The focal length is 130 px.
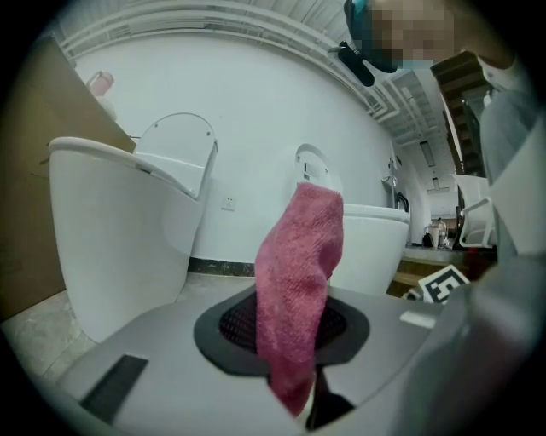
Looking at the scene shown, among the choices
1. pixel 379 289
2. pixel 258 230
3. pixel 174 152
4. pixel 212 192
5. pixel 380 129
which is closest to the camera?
pixel 379 289

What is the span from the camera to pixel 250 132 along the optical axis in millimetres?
811

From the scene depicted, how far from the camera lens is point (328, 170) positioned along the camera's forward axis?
0.949 m

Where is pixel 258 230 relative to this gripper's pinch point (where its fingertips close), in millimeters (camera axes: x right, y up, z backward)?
(-118, -26, -707)

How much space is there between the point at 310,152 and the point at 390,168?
4.345ft

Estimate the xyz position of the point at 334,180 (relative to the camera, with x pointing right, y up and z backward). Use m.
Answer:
(0.455, 0.285, -0.917)

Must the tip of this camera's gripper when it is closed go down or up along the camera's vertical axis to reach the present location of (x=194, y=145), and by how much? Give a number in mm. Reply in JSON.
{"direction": "up", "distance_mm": 374}

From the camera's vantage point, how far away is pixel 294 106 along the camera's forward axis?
3.182 ft

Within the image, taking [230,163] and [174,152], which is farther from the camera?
[230,163]

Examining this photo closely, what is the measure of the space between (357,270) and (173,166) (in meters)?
0.789

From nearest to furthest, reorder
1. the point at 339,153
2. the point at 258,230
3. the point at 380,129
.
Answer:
the point at 258,230, the point at 339,153, the point at 380,129

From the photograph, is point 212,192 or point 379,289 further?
point 212,192

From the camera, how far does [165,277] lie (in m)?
0.287

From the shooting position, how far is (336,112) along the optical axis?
119.6 centimetres

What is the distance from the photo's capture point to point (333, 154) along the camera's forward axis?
1.106 meters

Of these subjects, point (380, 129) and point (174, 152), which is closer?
point (174, 152)

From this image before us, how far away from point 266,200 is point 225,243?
0.375 meters

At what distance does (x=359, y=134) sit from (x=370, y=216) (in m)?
1.691

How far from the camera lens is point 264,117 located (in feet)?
2.798

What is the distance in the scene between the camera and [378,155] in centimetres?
150.3

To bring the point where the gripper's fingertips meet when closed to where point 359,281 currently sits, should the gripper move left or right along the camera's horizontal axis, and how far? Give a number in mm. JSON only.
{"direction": "right", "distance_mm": 269}

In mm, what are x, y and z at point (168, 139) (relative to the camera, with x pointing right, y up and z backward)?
(-475, 352, -423)

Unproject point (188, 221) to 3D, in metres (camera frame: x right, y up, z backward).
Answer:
(-0.304, -0.013, -0.400)

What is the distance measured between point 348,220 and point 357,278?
0.196 metres

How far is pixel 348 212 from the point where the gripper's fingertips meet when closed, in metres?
0.373

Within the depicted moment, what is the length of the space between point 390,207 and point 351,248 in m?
1.849

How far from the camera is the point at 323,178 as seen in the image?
92.0 centimetres
